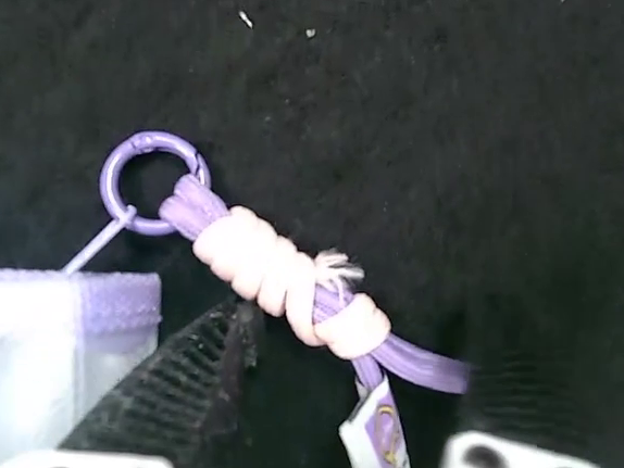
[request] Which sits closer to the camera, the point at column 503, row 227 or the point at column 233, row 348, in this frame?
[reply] point at column 233, row 348
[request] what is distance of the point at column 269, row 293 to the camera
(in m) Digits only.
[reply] 0.117
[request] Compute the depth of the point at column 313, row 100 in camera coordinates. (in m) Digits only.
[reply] 0.129
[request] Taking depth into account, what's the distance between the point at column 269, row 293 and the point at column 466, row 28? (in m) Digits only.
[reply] 0.087
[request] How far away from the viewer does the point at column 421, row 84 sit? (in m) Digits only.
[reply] 0.132
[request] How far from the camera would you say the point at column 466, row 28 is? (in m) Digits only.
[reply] 0.132
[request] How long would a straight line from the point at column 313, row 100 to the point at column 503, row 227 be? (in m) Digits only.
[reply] 0.062
